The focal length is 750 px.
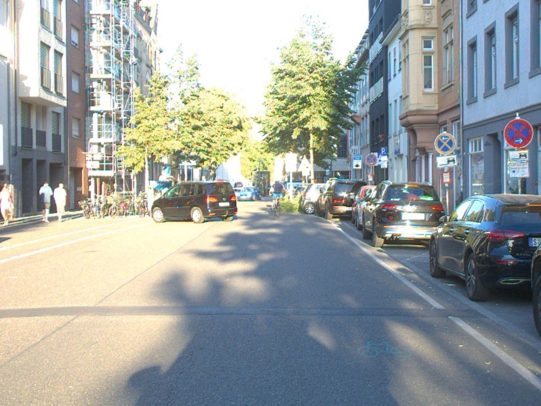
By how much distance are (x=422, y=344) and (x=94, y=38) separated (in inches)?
1825

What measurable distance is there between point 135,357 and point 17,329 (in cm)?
199

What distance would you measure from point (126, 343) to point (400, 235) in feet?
40.5

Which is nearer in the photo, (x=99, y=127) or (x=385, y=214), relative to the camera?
(x=385, y=214)

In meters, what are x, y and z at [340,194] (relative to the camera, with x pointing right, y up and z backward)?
(3.01, 0.34, -31.92)

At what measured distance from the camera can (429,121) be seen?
1303 inches

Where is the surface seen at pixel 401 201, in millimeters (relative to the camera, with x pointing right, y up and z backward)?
(3281, 36, -18612)

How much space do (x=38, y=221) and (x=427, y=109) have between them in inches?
725

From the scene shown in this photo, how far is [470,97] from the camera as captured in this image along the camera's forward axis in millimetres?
27570

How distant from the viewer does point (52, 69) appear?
39.8 meters

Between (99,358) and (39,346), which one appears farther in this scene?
(39,346)

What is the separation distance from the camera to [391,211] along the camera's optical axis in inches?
730

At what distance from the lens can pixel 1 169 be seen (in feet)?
117

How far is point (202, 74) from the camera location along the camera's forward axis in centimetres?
5427

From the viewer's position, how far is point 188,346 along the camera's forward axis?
721 cm

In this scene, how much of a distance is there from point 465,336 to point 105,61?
1759 inches

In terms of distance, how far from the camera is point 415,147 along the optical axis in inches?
1383

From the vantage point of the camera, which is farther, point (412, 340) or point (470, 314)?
point (470, 314)

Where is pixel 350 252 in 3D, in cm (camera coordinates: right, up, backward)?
(188, -110, -1765)

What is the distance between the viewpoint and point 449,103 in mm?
30789

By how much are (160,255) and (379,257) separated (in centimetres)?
480

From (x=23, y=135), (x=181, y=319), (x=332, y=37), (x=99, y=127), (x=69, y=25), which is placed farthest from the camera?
(x=99, y=127)

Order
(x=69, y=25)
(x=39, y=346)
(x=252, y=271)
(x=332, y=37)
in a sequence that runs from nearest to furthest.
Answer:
(x=39, y=346) → (x=252, y=271) → (x=332, y=37) → (x=69, y=25)
